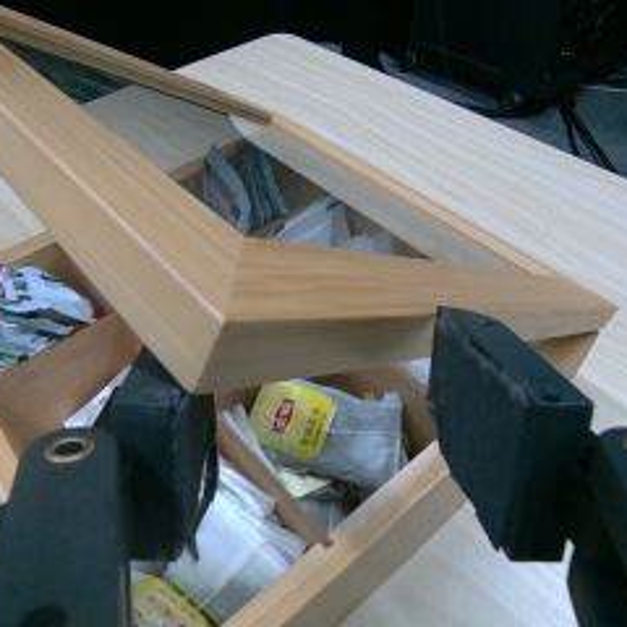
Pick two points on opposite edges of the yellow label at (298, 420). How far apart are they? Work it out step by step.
Physical size ~ 3.1 cm
Edge pixels: (255, 406), (327, 430)
Apparent size = sqrt((327 - 255)**2 + (430 - 406)**2) = 76 px
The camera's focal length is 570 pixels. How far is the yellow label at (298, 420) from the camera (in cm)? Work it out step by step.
Distance = focal length * physical size / apparent size = 570 * 3.1 / 76 = 23.2 cm
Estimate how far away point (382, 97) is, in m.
0.537
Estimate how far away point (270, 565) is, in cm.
19.8
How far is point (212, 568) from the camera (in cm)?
20.3
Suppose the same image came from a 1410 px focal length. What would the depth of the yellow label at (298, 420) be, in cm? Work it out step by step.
Distance = focal length * physical size / apparent size = 1410 * 3.1 / 76 = 57.5 cm
